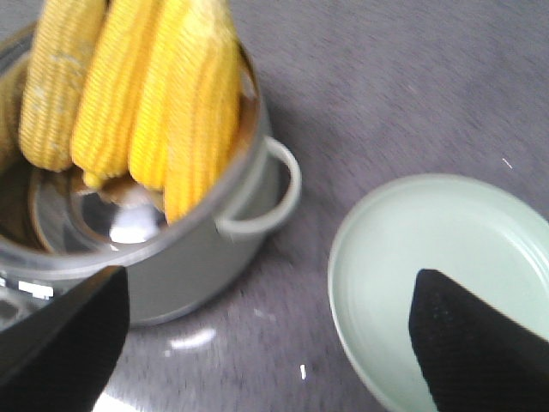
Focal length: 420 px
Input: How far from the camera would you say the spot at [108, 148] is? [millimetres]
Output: about 327 mm
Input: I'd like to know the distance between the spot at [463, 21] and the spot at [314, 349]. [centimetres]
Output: about 41.6 cm
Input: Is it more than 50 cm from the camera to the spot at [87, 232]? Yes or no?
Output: no
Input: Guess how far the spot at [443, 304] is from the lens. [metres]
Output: about 0.103 m
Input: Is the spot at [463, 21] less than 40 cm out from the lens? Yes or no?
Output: no
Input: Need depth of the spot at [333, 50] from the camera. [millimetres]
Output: about 498 mm
